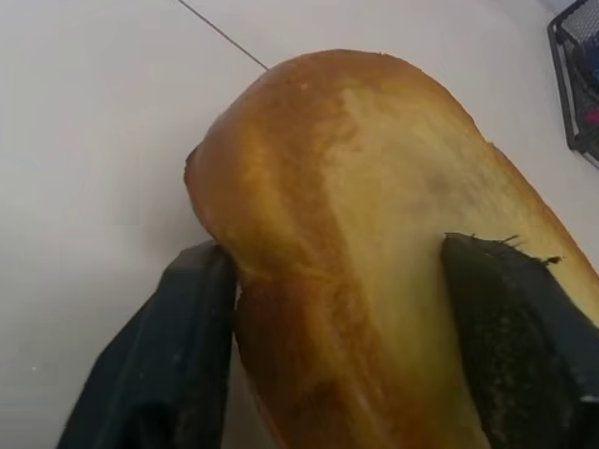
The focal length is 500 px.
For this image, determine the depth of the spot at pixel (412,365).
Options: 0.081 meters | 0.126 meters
0.081 meters
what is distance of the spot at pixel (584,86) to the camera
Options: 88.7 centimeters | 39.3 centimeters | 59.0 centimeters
39.3 centimeters
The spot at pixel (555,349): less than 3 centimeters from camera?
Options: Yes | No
No
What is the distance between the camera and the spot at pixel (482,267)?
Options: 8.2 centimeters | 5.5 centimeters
8.2 centimeters
